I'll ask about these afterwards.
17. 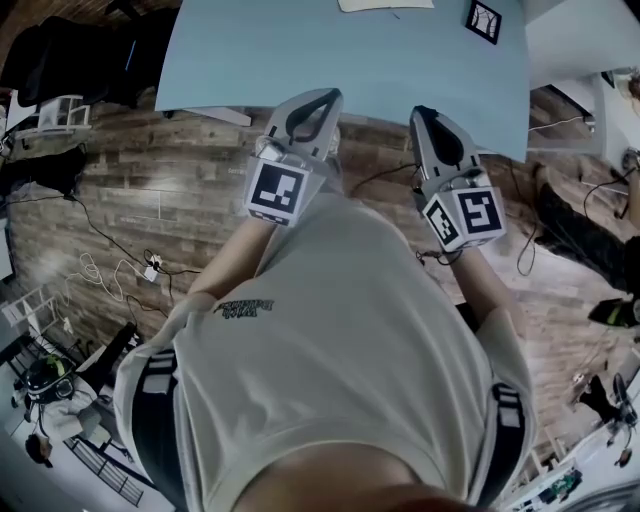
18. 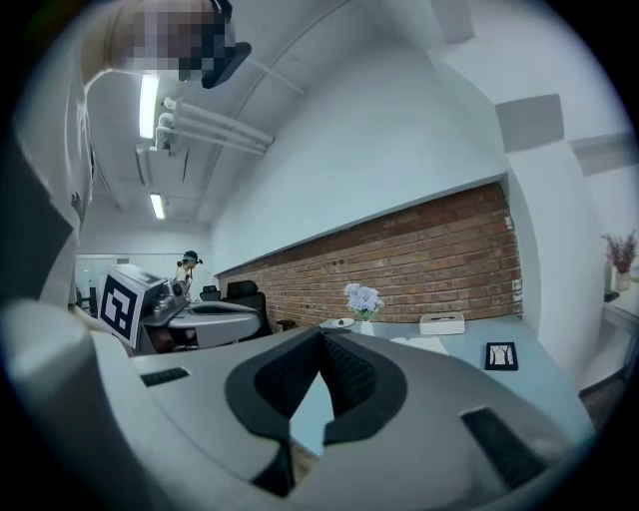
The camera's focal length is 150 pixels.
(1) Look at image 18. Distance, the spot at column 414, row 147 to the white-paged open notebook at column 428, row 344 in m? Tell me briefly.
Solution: Somewhere around 0.95m.
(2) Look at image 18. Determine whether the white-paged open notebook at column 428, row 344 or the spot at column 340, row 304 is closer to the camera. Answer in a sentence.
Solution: I'd say the white-paged open notebook at column 428, row 344.
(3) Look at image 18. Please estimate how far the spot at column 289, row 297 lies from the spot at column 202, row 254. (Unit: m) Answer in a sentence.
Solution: The distance is about 3.99m.
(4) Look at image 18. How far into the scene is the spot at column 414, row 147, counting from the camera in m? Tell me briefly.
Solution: 0.61m, roughly.
